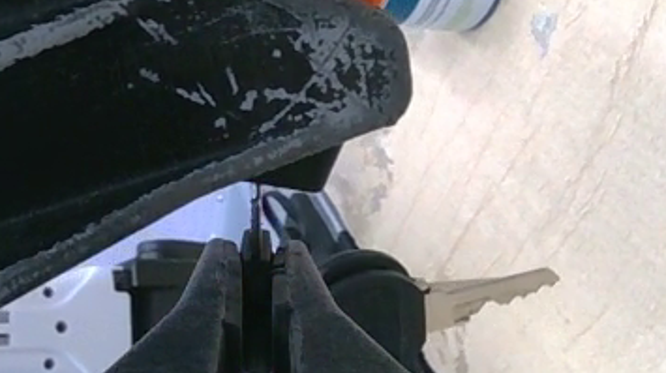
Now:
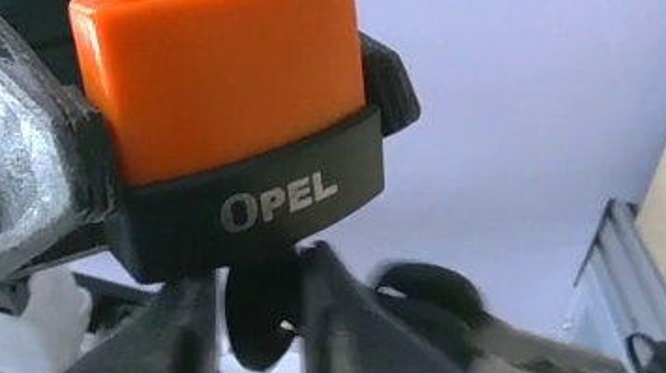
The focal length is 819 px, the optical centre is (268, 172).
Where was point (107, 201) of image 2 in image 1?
moved
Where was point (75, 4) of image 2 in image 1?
moved
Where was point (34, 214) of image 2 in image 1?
moved
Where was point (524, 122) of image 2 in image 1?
out of view
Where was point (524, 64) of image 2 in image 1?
out of view
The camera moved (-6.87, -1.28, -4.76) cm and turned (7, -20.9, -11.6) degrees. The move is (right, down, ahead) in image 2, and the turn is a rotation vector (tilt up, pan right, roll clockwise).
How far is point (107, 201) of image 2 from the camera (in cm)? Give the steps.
Same point in image 1: it moved, so can't triangulate
Depth by eye ≈ 11.4 cm
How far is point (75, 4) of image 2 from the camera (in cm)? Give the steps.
Same point in image 1: it moved, so can't triangulate
Depth by eye ≈ 11.3 cm
